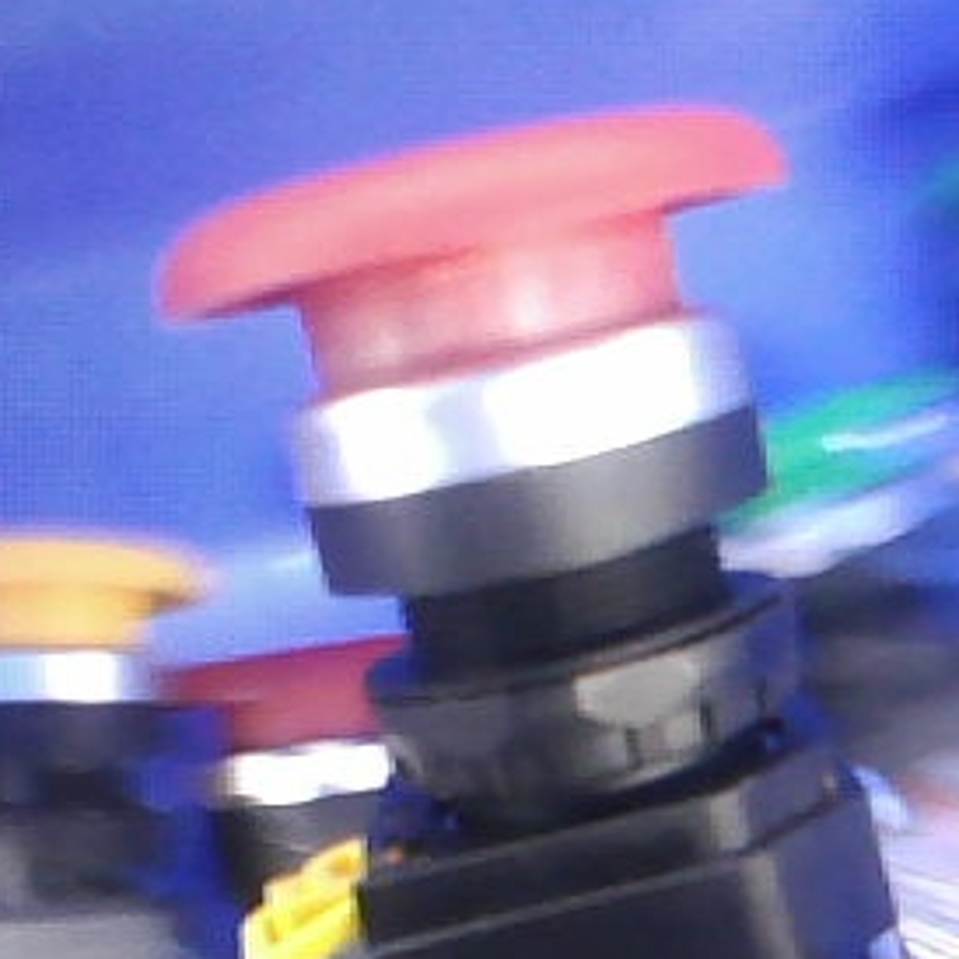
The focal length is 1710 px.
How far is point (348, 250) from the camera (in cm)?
9.7
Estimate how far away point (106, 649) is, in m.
0.189
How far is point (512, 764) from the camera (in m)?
0.105
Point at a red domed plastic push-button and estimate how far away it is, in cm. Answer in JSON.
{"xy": [509, 243], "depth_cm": 9.8}
